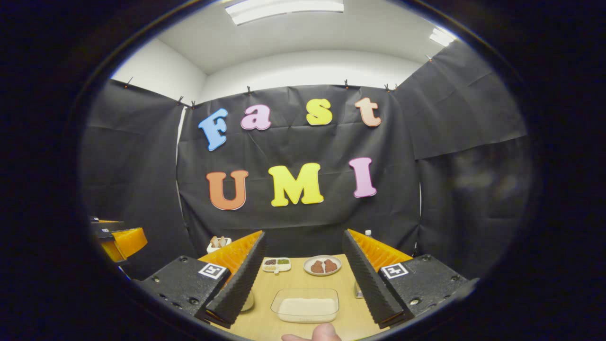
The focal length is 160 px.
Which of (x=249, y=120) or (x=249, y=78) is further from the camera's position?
(x=249, y=78)

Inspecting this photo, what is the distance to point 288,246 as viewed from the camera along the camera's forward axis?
3.033 ft

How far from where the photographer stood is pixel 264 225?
94.2 centimetres

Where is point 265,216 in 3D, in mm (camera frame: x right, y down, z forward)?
(-255, 325, 953)

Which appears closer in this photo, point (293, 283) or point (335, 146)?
point (293, 283)

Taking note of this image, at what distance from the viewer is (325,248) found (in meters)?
0.928

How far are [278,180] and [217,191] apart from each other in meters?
0.443

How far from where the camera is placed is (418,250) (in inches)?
31.37

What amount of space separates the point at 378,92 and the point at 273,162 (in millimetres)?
1214

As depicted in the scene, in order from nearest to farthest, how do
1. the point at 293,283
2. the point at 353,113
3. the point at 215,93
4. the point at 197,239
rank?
the point at 293,283 → the point at 197,239 → the point at 353,113 → the point at 215,93

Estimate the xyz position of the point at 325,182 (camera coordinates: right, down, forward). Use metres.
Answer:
(0.146, 0.068, 1.006)

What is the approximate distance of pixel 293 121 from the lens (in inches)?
41.18

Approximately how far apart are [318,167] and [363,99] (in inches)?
31.45

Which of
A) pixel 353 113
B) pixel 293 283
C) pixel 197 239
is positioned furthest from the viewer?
pixel 353 113

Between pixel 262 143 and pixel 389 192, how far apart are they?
1004 millimetres

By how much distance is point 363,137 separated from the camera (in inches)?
41.50

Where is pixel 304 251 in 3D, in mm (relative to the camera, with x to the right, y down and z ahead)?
(4, 607, 923)

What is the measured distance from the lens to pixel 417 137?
0.923 metres

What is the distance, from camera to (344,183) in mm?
998

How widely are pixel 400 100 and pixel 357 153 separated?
0.796 meters

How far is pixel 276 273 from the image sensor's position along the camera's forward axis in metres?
0.609

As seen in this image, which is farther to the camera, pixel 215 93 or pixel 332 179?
pixel 215 93

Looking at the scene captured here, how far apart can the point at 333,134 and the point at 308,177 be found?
40.0 centimetres
